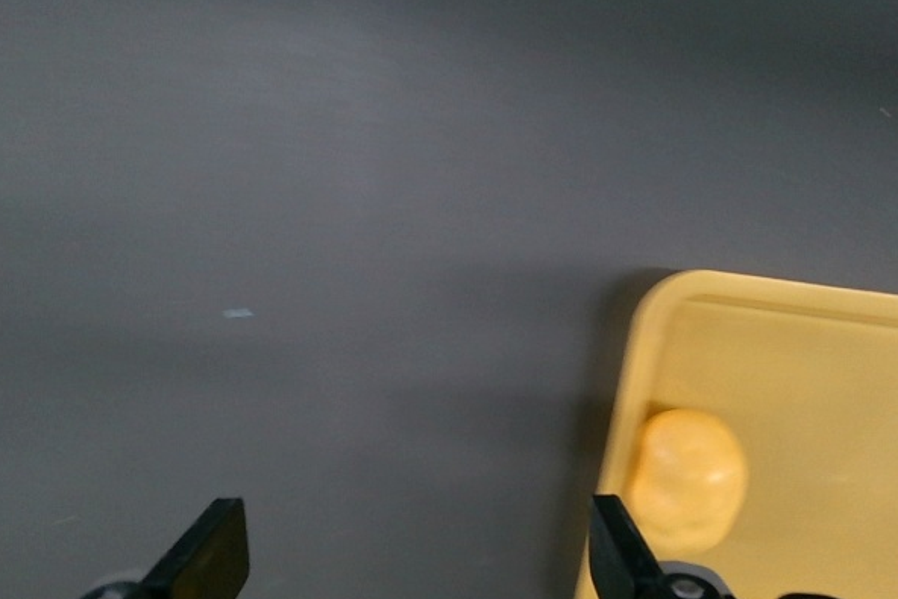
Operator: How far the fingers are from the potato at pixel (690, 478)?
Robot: 9.4 inches.
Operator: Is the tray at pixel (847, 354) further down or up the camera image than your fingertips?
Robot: Up.
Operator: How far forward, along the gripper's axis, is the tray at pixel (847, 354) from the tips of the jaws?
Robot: 8.2 inches.
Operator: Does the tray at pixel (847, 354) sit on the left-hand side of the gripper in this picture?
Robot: No.
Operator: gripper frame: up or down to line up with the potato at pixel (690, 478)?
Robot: Down.
